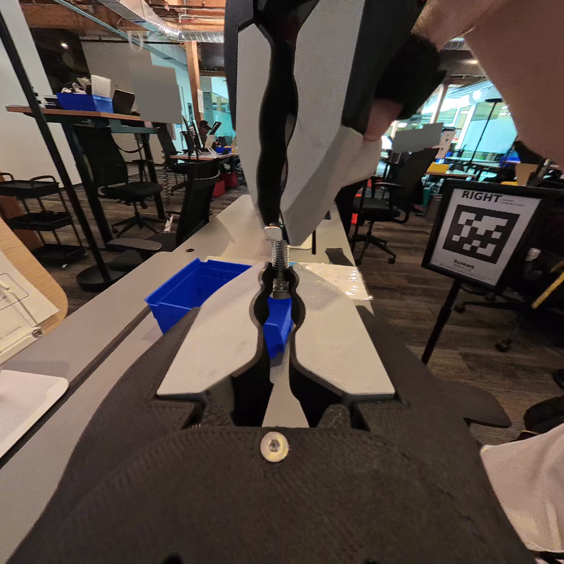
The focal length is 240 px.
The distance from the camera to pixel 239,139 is 12.3 cm.
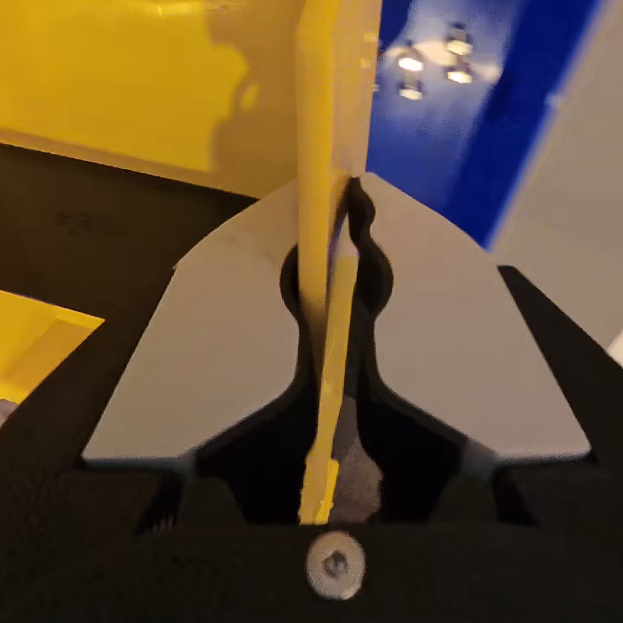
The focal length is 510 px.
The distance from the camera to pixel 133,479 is 6.9 cm.
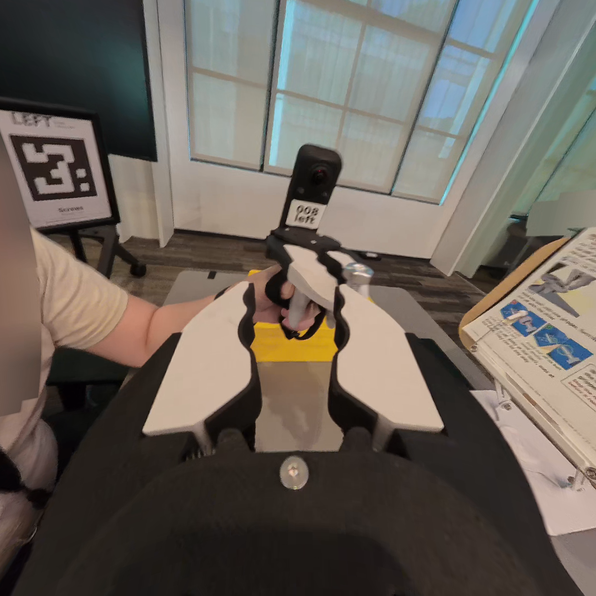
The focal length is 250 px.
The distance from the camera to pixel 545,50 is 232.1 cm.
